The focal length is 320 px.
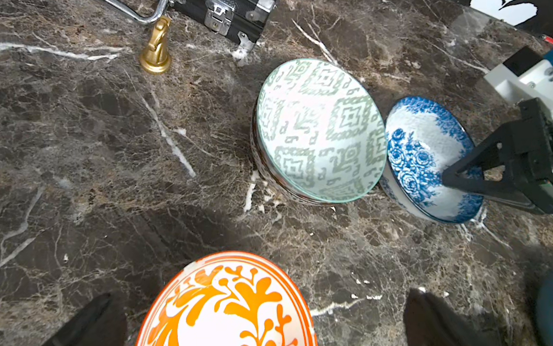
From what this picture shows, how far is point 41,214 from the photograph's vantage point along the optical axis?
0.234m

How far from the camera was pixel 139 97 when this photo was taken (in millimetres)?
286

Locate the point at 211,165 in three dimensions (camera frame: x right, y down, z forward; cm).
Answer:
(-6.0, -0.8, 29.4)

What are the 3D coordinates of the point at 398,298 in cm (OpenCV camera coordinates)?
(11.4, 10.7, 32.7)

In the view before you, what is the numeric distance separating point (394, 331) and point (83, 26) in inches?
15.37

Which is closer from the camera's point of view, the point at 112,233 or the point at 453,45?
the point at 112,233

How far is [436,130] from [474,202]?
7.3cm

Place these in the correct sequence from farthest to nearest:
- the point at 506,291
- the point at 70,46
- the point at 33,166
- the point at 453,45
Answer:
the point at 453,45, the point at 506,291, the point at 70,46, the point at 33,166

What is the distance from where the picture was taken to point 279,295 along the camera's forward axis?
239 millimetres

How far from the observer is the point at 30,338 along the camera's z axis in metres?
0.216

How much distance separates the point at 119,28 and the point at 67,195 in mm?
158

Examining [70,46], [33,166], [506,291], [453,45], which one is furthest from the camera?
[453,45]

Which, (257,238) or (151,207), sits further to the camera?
(257,238)

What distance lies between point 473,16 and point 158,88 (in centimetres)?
56.5

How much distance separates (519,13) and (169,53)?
0.667 meters

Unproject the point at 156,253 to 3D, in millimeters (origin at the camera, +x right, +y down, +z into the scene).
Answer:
(-94, 57, 257)

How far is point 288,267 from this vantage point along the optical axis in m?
0.295

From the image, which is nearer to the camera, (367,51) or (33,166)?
(33,166)

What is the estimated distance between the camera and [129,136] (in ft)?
0.897

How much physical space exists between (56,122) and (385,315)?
1.068ft

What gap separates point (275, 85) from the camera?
26.7 centimetres

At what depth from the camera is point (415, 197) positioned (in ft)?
1.079

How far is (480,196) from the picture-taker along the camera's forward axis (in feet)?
1.015
